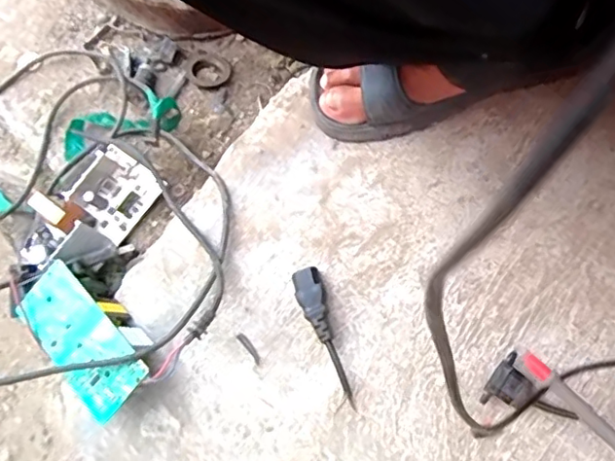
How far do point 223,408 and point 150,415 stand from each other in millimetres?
68

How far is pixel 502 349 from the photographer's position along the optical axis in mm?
461

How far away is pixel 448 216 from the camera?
49.3 centimetres

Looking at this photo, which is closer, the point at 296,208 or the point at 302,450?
the point at 302,450

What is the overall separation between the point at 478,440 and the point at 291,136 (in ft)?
1.026

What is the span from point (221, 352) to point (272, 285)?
0.072 m

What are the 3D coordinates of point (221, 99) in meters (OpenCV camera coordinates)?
(-0.095, -0.146, 0.662)

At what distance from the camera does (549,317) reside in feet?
1.519

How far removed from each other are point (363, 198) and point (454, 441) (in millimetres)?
217

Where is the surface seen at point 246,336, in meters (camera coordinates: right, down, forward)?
(-0.052, 0.092, 0.510)

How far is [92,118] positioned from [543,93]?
46.4 cm

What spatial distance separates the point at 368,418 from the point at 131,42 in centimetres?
50.6

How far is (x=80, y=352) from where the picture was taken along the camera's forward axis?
1.676 ft

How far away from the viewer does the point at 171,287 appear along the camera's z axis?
1.756 feet

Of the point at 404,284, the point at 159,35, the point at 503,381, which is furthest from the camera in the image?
the point at 159,35

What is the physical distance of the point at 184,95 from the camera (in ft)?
2.212

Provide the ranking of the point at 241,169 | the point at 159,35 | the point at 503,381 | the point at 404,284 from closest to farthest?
the point at 503,381
the point at 404,284
the point at 241,169
the point at 159,35

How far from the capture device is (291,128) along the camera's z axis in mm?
557

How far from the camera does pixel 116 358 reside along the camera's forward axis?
49.1 cm

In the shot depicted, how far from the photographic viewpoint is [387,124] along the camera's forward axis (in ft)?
1.693

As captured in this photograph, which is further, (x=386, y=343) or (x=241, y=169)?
(x=241, y=169)

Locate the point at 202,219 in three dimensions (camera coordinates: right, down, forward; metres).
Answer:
(-0.095, -0.010, 0.546)

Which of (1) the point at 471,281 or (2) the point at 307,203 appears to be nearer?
(1) the point at 471,281
